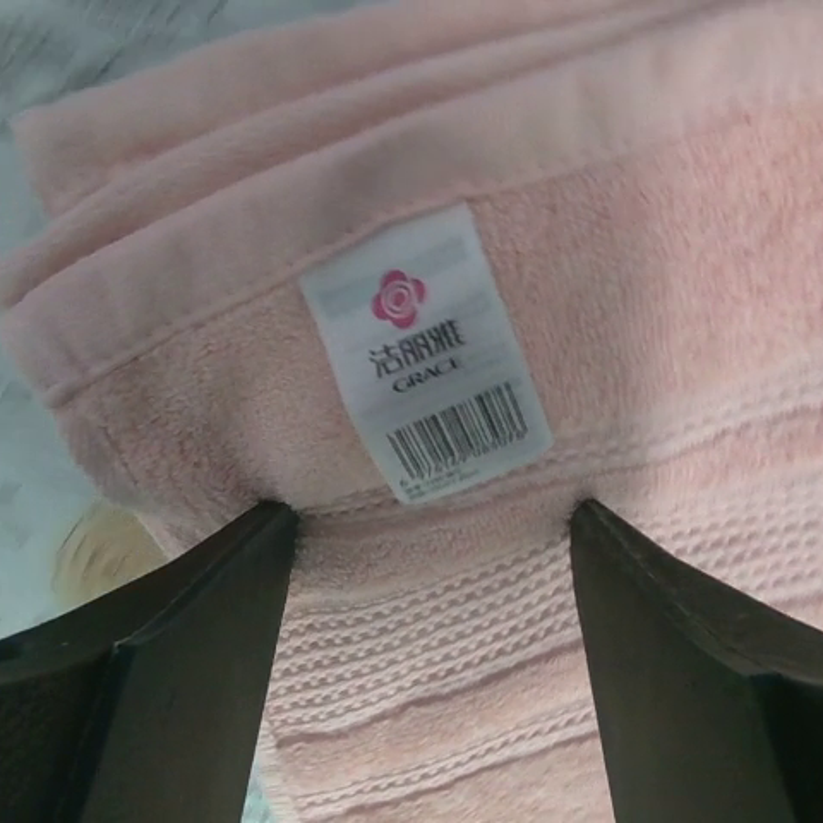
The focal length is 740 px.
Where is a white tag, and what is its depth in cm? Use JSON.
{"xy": [422, 350], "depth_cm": 13.3}
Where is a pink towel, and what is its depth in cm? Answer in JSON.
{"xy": [756, 187], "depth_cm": 13.7}
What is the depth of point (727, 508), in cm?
15.5
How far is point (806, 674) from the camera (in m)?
0.07
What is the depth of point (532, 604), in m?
0.16
